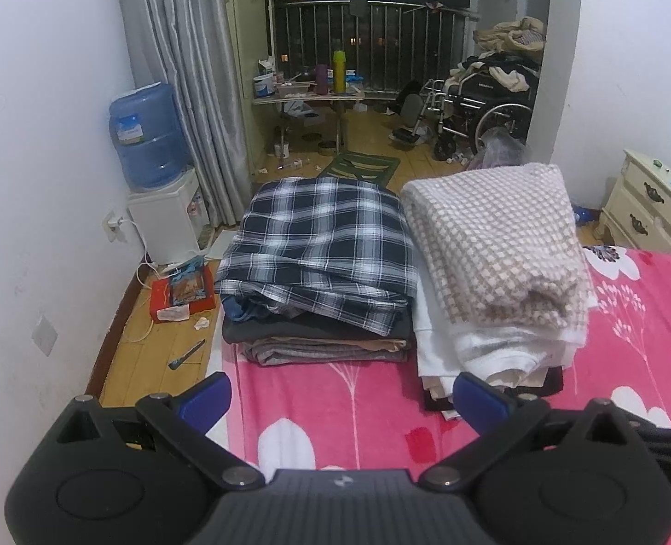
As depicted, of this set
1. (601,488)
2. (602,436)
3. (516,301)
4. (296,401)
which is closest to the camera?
(601,488)

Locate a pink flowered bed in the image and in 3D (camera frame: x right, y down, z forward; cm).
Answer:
(348, 408), at (1.6, 17.3, 41.4)

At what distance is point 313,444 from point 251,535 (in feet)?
1.251

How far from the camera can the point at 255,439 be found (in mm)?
384

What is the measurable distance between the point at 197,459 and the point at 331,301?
0.319 metres

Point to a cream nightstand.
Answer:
(656,205)

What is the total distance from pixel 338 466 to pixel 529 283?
0.301 m

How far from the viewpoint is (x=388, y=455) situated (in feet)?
1.231

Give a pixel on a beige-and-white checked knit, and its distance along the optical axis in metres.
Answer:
(495, 238), 0.341 metres

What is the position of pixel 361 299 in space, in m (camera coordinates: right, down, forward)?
(0.028, 0.030, 0.377)

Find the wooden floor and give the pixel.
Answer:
(155,334)

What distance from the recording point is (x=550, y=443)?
0.073 metres

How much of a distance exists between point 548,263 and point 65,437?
0.382 meters

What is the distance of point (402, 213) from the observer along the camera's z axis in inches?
18.23

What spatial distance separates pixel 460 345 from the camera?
1.110 feet

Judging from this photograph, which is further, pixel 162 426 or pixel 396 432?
pixel 396 432

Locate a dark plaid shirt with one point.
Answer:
[321,238]

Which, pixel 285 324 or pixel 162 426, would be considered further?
pixel 285 324

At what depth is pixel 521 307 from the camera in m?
0.304

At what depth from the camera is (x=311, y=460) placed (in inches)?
14.55

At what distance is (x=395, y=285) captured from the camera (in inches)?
15.06

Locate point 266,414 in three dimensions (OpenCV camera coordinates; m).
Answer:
(-0.090, 0.181, 0.407)

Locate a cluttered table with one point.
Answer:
(307, 90)
